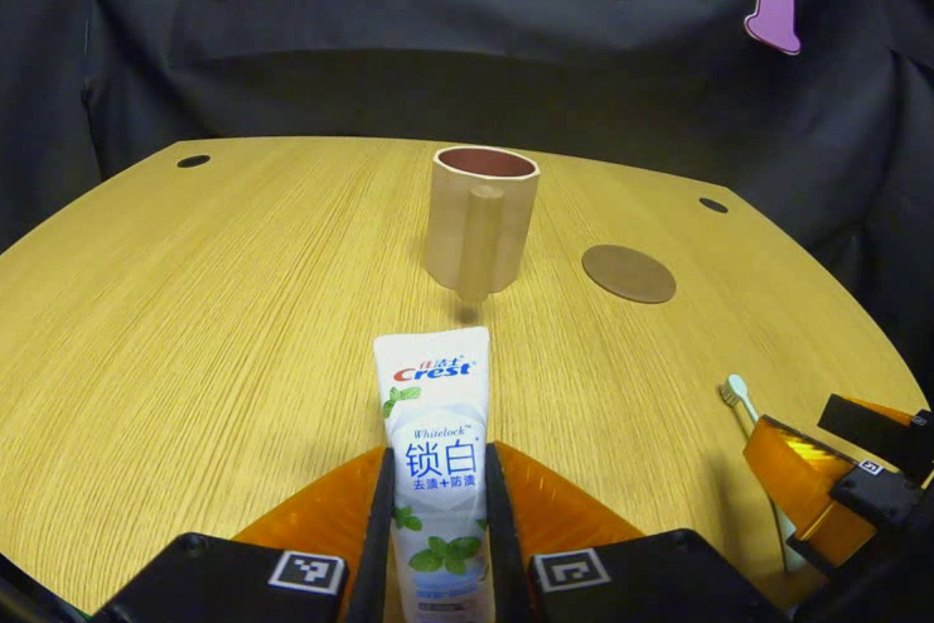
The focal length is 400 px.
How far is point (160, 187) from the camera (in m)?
0.405
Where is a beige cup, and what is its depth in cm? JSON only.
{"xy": [482, 182], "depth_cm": 22.7}
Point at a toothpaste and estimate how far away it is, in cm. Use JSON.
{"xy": [431, 365], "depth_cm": 13.6}
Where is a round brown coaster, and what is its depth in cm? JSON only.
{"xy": [628, 273], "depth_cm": 31.9}
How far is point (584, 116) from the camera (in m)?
0.555
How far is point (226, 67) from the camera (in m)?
0.501
